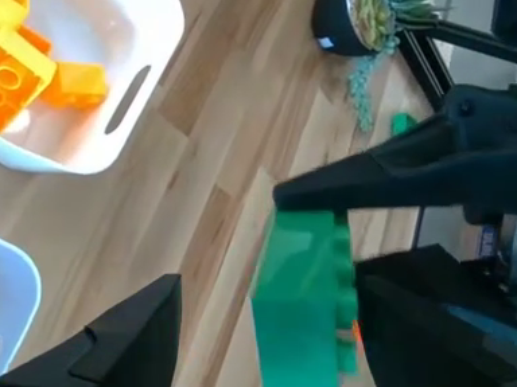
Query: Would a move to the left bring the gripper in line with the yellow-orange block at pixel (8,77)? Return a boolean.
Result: True
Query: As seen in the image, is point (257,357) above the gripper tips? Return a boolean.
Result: False
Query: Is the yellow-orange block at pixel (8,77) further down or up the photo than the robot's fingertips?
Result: Up
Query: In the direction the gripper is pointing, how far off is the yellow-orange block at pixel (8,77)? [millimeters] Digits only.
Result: 149
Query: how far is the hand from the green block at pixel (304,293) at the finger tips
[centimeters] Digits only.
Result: 0.9
